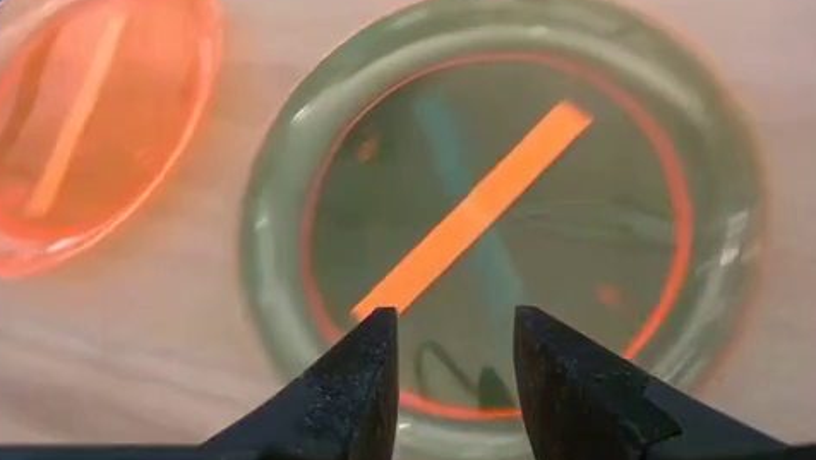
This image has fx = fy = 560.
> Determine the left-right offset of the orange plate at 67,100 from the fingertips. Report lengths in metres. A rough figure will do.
0.17 to the left
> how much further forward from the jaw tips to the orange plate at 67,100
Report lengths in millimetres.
160
